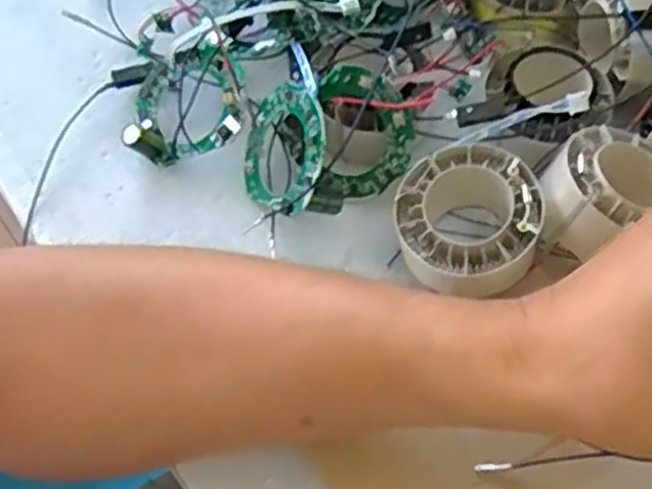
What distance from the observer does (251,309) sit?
0.28 metres

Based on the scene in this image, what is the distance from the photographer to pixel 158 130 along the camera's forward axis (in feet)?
1.36

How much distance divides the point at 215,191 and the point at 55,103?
103 millimetres

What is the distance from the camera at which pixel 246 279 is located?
0.943ft

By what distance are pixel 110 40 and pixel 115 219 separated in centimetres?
11.5

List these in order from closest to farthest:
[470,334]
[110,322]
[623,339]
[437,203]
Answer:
1. [623,339]
2. [470,334]
3. [110,322]
4. [437,203]

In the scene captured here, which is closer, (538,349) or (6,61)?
(538,349)

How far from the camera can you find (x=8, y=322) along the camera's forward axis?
0.981 ft

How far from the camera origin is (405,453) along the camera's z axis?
33.3 cm

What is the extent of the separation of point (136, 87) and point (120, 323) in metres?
0.18

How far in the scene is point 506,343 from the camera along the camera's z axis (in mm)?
249

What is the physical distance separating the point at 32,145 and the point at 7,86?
5.1 cm

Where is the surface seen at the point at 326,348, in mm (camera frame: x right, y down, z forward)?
(0, 36, 268)

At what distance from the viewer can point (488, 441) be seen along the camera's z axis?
12.98 inches

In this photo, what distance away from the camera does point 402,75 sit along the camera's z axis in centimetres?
39.0

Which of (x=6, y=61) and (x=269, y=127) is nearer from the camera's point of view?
(x=269, y=127)

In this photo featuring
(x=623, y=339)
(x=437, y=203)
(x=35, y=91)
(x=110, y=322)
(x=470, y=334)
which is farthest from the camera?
(x=35, y=91)

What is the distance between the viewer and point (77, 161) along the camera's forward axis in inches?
16.28

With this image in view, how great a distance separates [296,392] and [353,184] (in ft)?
0.49

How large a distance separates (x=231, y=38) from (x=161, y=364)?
200 mm

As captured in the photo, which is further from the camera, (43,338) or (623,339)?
(43,338)

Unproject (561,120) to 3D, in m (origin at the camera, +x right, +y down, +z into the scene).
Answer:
(0.115, -0.060, 0.379)

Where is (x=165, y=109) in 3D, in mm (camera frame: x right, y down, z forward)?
(-85, -71, 425)
